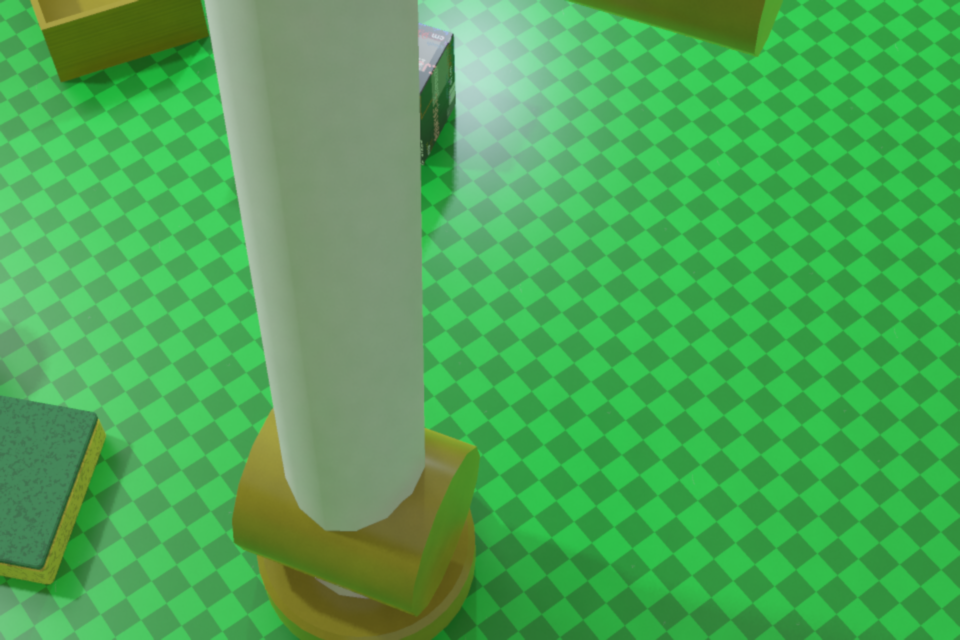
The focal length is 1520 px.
1. Compared with the spot at x=62, y=11, is the spot at x=455, y=455 closer to the camera?
Options: No | Yes
Yes
2. How far back from the lens is the spot at x=241, y=433?
Options: 101 centimeters | 54 centimeters | 28 centimeters | 15 centimeters
101 centimeters
3. How far from the camera would you say the spot at x=540, y=406 is?
Options: 10 centimeters | 102 centimeters | 22 centimeters | 47 centimeters
102 centimeters
4. distance camera the spot at x=425, y=107
Options: 236 centimeters | 108 centimeters
108 centimeters
5. Work out how far the spot at x=719, y=302 is from the camera's viewpoint.
Options: 24 centimeters | 106 centimeters | 65 centimeters | 40 centimeters
106 centimeters
